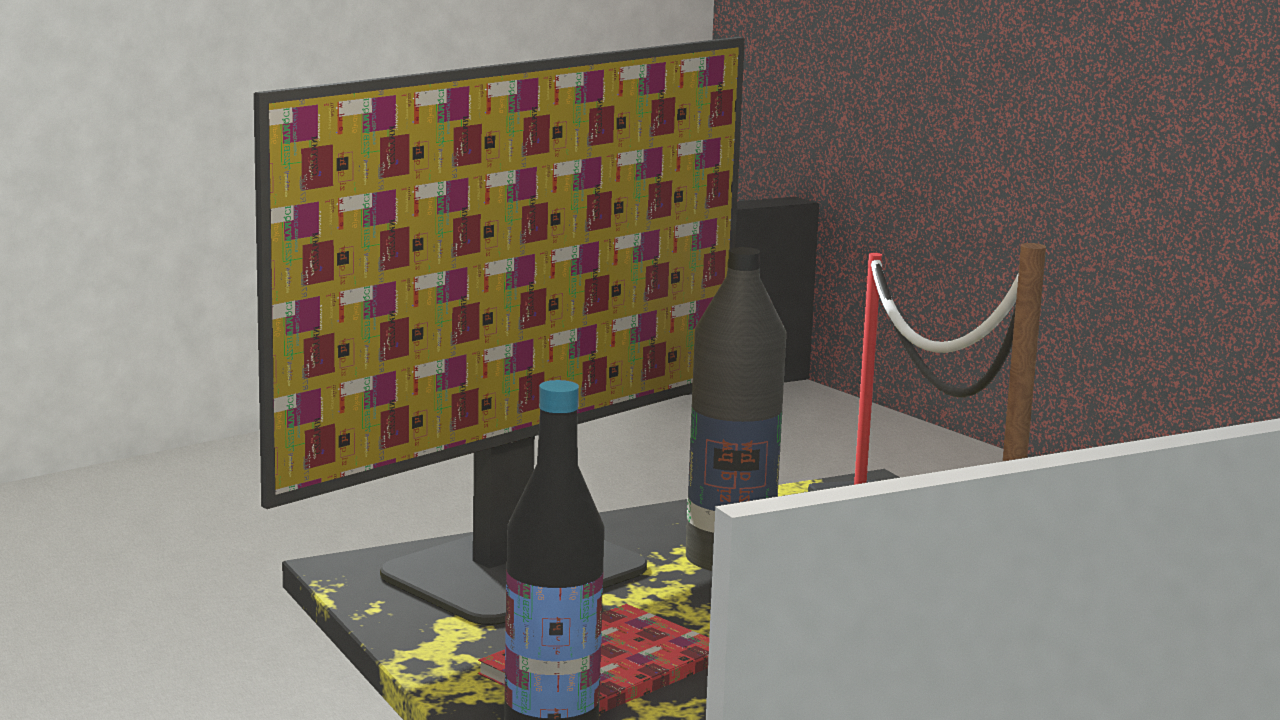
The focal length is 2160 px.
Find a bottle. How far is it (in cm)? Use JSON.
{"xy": [734, 402], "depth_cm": 205.0}
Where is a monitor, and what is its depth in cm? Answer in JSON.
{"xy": [484, 273], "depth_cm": 196.0}
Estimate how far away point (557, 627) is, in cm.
167.4
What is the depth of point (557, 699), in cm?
169.1
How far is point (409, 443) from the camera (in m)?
1.942
